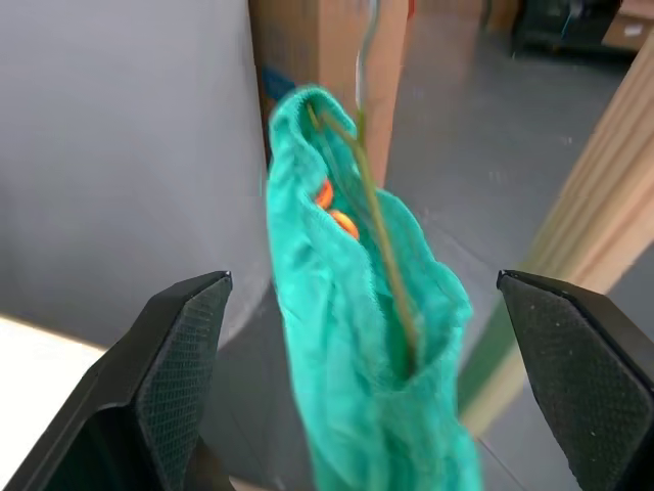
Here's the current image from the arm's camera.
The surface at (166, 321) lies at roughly 7.4 cm from the camera.
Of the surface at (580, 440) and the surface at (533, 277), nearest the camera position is the surface at (580, 440).
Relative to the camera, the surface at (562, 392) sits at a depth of 8.1 cm.
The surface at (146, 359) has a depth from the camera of 6.5 cm.
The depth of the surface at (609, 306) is 7.7 cm.
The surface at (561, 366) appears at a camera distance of 8.1 cm.
